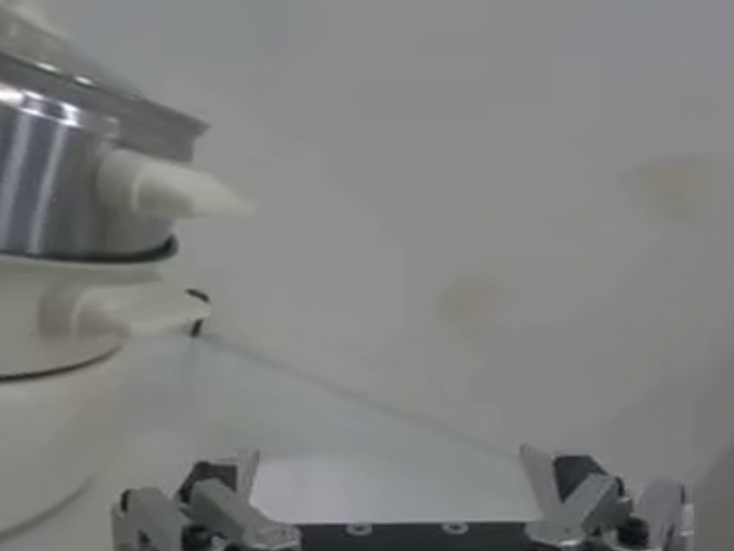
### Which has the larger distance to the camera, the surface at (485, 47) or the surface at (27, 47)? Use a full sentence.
As for the surface at (485, 47) and the surface at (27, 47), the farther away is the surface at (485, 47).

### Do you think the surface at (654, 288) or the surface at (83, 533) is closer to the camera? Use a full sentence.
Between the surface at (654, 288) and the surface at (83, 533), the one more in the foreground is the surface at (83, 533).

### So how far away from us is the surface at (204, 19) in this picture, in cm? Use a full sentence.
Seen from the camera, the surface at (204, 19) lies at a depth of 66.8cm.

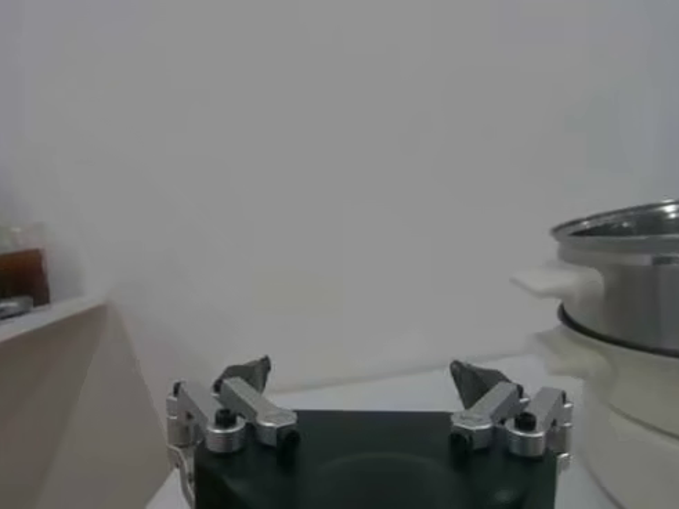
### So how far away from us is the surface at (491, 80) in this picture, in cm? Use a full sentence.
Seen from the camera, the surface at (491, 80) lies at a depth of 66.0cm.

